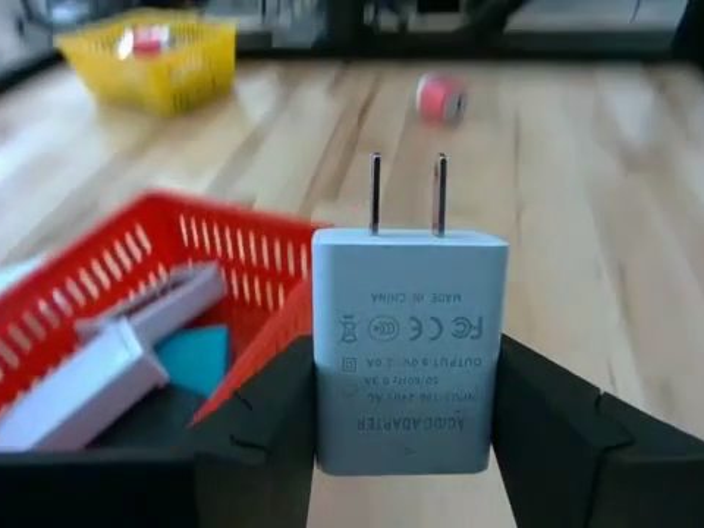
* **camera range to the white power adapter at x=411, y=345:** 85 mm
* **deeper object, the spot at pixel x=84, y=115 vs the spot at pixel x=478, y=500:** the spot at pixel x=84, y=115
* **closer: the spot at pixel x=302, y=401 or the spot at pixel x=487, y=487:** the spot at pixel x=302, y=401
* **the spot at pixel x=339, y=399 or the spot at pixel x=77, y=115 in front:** the spot at pixel x=339, y=399
